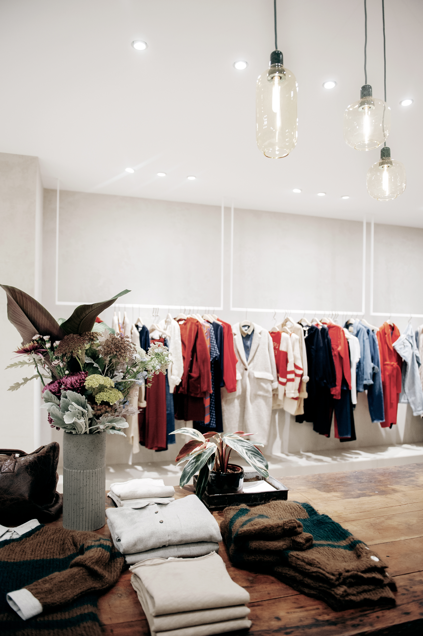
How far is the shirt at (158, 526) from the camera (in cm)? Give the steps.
Edges: (110, 531), (213, 517)
Real span ≈ 30.7 cm
Apparent span = √((213 − 110)² + (531 − 517)²) = 104 px
Focal length ≈ 420 px
Distance from the camera = focal length × real span ÷ apparent span = 420 × 30.7 ÷ 104 = 124.0 cm
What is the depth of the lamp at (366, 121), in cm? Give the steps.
Edges: (366, 84), (366, 150)
Real span ≈ 20.6 cm
Apparent span = 150 − 84 = 66 px
Distance from the camera = focal length × real span ÷ apparent span = 420 × 20.6 ÷ 66 = 131.1 cm
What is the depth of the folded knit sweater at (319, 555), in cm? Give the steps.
Edges: (223, 512), (396, 590)
Real span ≈ 48.9 cm
Apparent span = √((396 − 223)² + (590 − 512)²) = 190 px
Distance from the camera = focal length × real span ÷ apparent span = 420 × 48.9 ÷ 190 = 108.1 cm
